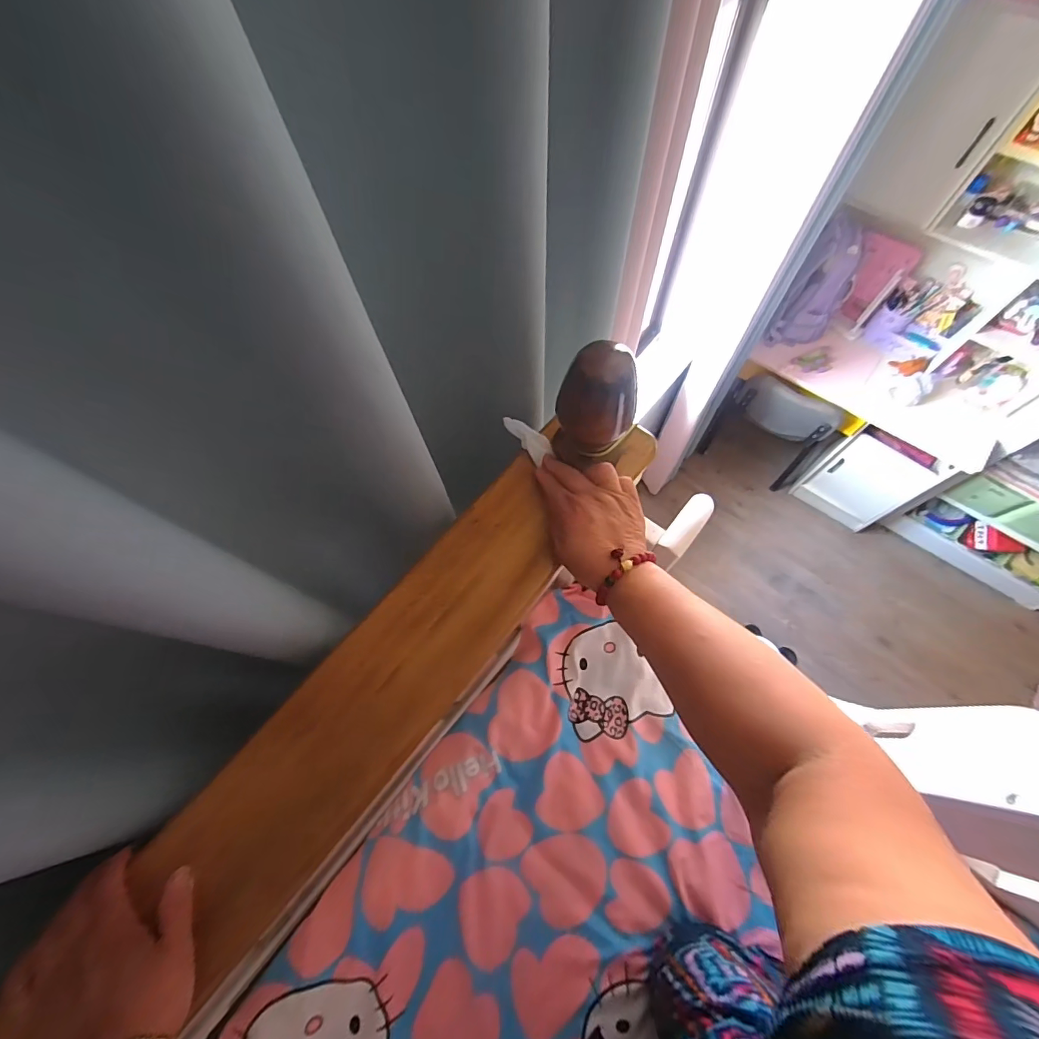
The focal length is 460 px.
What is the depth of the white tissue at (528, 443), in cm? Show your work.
Edges: (505, 417), (542, 463)
Physical size: about 6.2 cm
Size in pixels = sqrt((542 - 505)^2 + (463 - 417)^2) = 59 px
Depth = focal length * physical size / size in pixels = 460 * 6.2 / 59 = 48.3 cm
